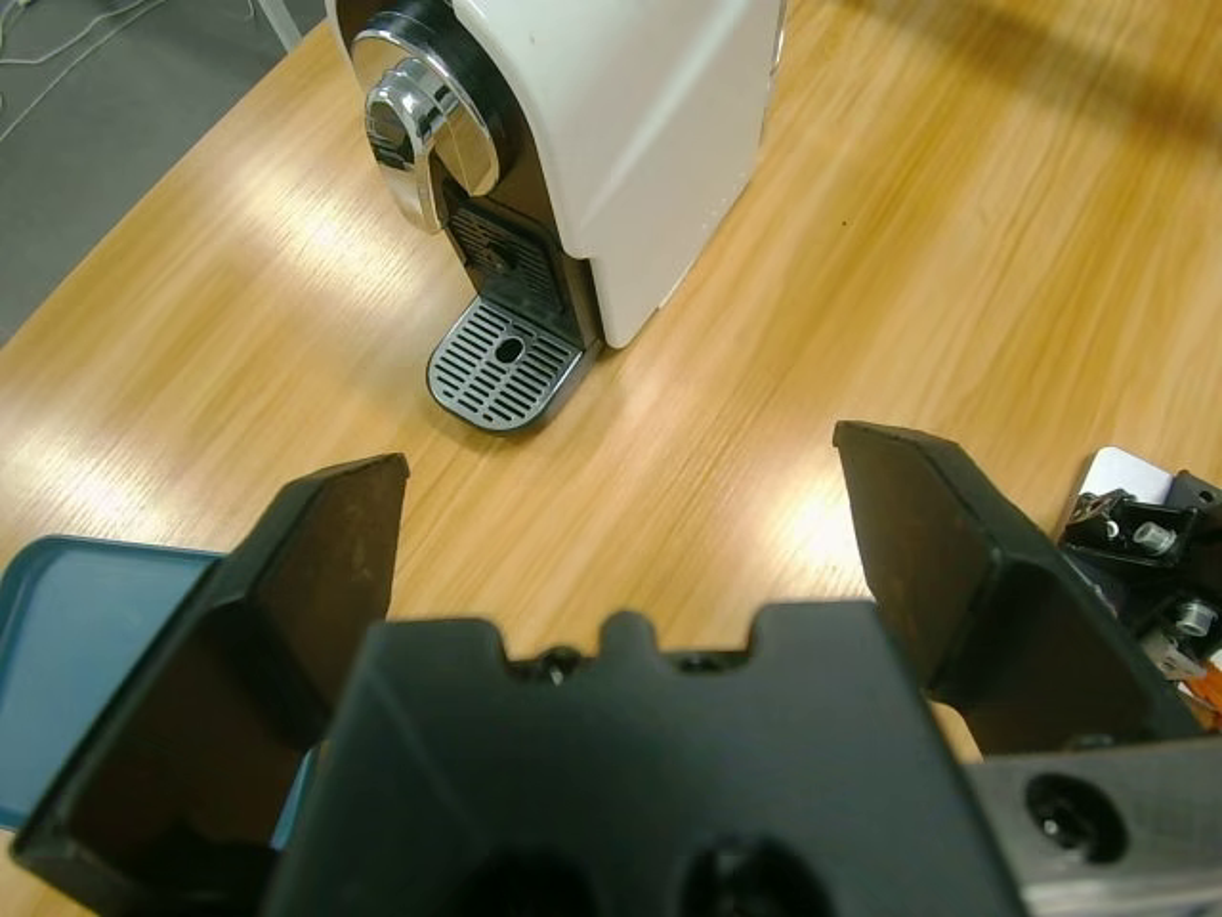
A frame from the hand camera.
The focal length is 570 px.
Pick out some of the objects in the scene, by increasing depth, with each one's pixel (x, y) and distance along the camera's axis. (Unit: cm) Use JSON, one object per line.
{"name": "white coffee machine", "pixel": [577, 159], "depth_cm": 22.5}
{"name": "blue plastic tray", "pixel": [77, 616], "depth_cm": 34.6}

